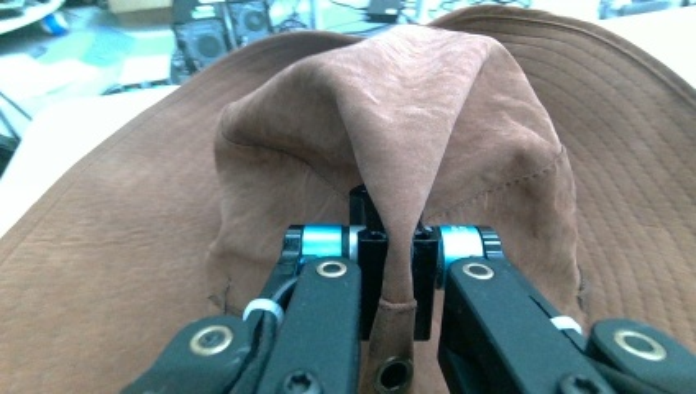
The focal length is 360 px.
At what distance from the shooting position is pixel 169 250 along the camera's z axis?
0.186m

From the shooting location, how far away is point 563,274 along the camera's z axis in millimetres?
127

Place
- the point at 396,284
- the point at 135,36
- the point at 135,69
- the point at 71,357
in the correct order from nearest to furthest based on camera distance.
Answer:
the point at 396,284, the point at 71,357, the point at 135,69, the point at 135,36

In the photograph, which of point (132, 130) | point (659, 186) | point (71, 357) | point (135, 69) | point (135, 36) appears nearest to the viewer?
point (71, 357)

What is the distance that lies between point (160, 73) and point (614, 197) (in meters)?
1.753

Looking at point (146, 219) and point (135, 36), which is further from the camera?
point (135, 36)

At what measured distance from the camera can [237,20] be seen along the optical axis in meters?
1.380

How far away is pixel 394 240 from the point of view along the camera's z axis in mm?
83

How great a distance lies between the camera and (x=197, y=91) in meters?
0.249

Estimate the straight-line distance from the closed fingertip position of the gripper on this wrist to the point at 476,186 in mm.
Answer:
35

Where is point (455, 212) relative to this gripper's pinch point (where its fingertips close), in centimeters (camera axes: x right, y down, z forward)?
(2.6, -0.2, 0.5)

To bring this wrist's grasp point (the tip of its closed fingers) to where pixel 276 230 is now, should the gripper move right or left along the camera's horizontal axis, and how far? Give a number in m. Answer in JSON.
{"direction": "left", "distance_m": 0.040}

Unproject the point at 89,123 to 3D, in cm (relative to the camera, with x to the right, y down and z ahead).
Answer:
(-22.2, -6.3, 30.3)

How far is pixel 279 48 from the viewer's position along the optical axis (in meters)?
0.252

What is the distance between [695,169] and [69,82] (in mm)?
2159

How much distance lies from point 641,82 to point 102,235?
0.945 ft

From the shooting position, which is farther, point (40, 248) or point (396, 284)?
point (40, 248)

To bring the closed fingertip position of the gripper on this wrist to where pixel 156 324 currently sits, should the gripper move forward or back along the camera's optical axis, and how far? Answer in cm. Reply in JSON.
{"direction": "forward", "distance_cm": 4.7}

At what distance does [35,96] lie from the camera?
157.4cm

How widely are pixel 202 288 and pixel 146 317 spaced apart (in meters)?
0.026

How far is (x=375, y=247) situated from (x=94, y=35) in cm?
261.7

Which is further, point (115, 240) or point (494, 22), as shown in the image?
point (494, 22)

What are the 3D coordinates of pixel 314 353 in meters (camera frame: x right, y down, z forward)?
(-0.005, 0.023, 0.052)

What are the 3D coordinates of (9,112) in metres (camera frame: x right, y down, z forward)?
(-1.419, -0.353, 1.481)

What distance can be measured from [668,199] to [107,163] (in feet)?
0.986

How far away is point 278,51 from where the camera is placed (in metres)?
0.253

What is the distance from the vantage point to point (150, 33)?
6.663 ft
